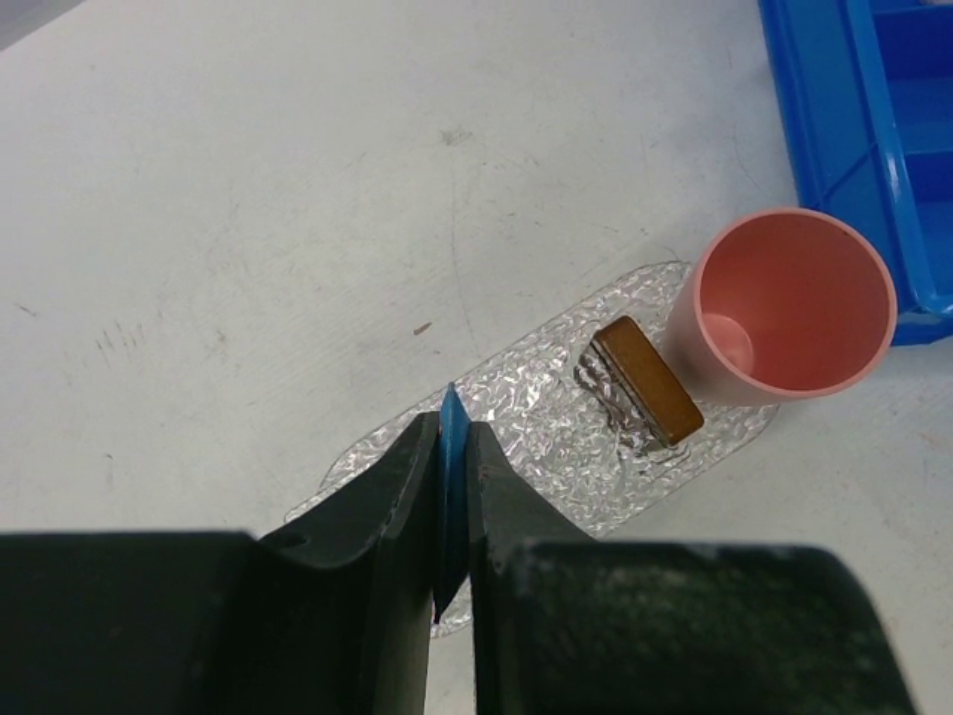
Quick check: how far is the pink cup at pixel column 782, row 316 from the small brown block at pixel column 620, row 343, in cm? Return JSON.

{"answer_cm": 10.1}

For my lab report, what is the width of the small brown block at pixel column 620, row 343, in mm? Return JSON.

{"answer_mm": 21}

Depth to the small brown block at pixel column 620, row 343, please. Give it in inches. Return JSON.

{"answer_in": 10.2}

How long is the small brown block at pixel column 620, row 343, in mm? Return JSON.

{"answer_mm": 58}

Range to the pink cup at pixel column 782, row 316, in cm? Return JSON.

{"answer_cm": 29.6}

